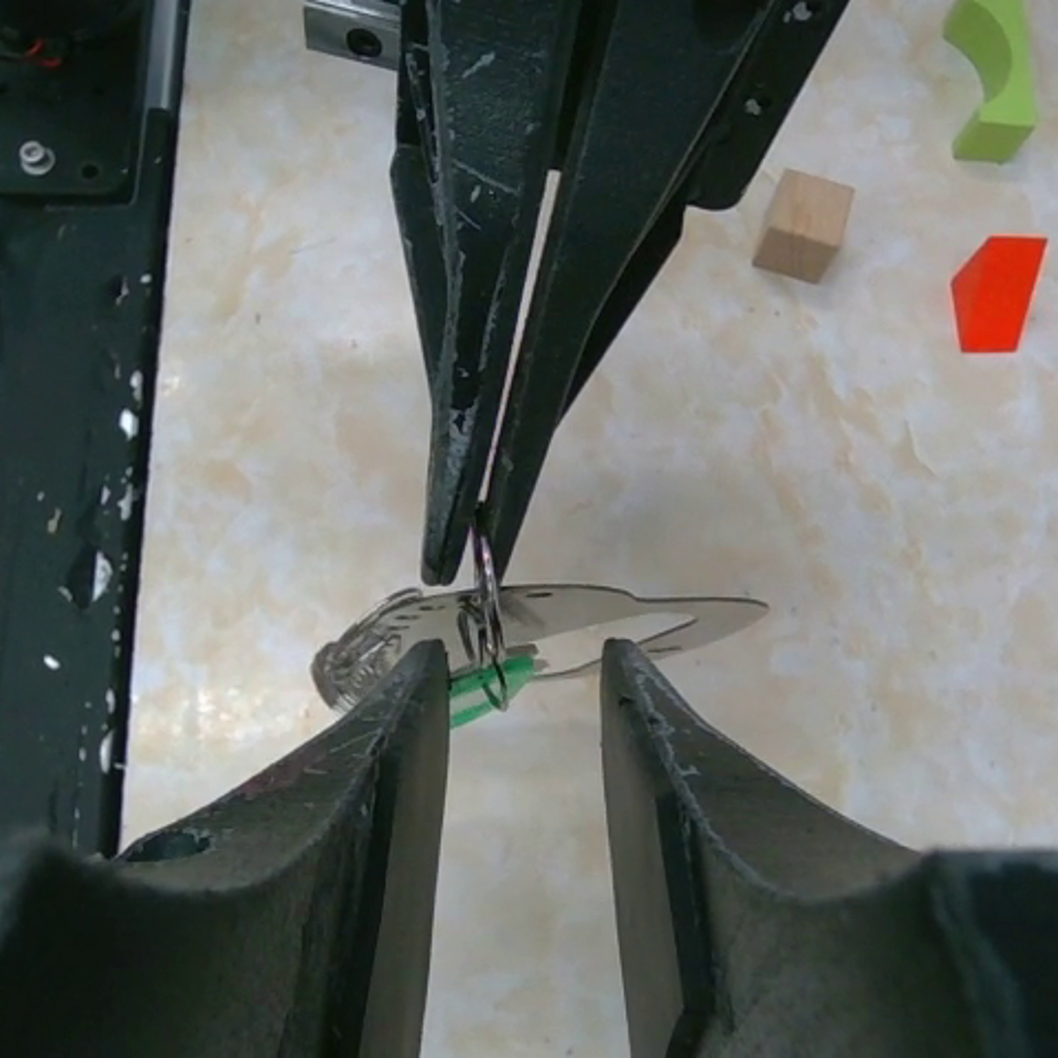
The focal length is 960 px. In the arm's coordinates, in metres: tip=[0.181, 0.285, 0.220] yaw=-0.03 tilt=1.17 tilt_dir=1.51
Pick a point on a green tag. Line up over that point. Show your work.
Green tag: pixel (474, 697)
Where the gripper would land: (486, 758)
Offset right in the picture: about -0.008 m
Offset up in the picture: about -0.002 m
Picture right, in the arm's axes = (cos(yaw), sin(yaw)) = (cos(-0.03), sin(-0.03)) = (1.000, -0.030)
Picture up, in the arm's axes = (-sin(yaw), cos(yaw)) = (0.030, 1.000)
Move = offset right * picture right + offset up * picture up = -0.008 * (1.000, -0.030) + (-0.002) * (0.030, 1.000) = (-0.008, -0.002) m
Goal = tip + move = (0.181, 0.285) + (-0.008, -0.002) = (0.173, 0.283) m
Distance to move = sqrt((-0.008)^2 + (-0.002)^2) = 0.008 m
Lined up already (within 0.02 m)? 0.008 < 0.02, so yes
